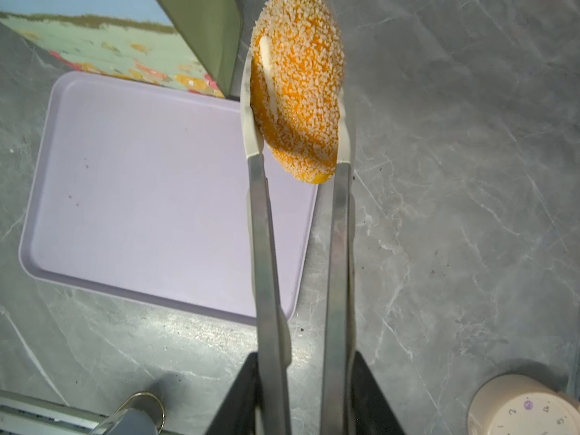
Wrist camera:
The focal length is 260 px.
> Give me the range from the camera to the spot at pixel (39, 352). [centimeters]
38.4
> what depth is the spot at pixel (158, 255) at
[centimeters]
37.1
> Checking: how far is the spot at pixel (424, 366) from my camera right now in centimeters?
34.4
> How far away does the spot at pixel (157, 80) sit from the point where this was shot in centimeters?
34.5
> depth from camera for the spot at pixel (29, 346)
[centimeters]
38.6
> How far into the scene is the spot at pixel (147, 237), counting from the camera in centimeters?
37.2
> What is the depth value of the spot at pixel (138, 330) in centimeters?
37.4
